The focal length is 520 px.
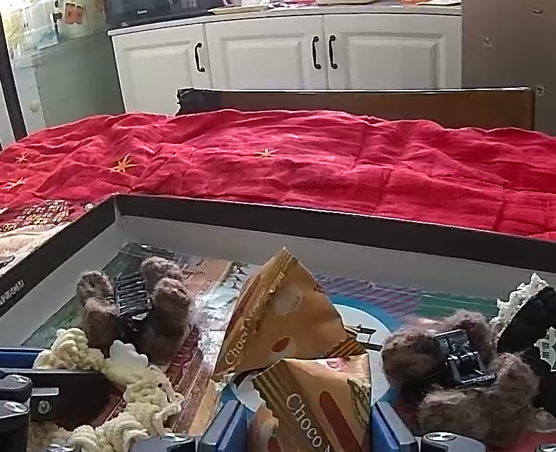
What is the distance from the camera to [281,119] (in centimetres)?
50.4

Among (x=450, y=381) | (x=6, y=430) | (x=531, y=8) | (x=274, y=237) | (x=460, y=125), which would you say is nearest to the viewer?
(x=6, y=430)

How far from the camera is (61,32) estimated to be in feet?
6.319

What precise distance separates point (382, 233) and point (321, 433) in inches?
5.43

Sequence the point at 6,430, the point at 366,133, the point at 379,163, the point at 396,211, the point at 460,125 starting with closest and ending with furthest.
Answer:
the point at 6,430
the point at 396,211
the point at 379,163
the point at 366,133
the point at 460,125

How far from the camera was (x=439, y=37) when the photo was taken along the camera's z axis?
148.1 centimetres

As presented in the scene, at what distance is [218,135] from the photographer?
0.499 metres

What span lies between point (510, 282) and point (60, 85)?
2.081 meters

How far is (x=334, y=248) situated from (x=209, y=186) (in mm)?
169

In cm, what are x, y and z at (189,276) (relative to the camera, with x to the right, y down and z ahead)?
(-4.7, 2.6, 27.6)

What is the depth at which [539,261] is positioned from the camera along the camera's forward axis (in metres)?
0.214

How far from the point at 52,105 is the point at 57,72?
0.438 feet

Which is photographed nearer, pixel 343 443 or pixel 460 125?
pixel 343 443

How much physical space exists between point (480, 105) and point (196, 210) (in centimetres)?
39.7

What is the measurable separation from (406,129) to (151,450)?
40.6 centimetres

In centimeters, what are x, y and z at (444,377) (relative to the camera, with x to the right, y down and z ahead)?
(5.5, 5.0, 16.3)

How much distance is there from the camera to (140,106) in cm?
206.3

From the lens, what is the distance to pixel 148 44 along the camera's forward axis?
1909 millimetres

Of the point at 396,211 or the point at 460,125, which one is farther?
the point at 460,125

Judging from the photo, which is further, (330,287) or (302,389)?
(330,287)

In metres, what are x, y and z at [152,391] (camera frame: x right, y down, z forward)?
(-0.049, 0.062, 0.190)

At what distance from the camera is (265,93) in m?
0.671

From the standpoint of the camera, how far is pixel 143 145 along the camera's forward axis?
48.8cm
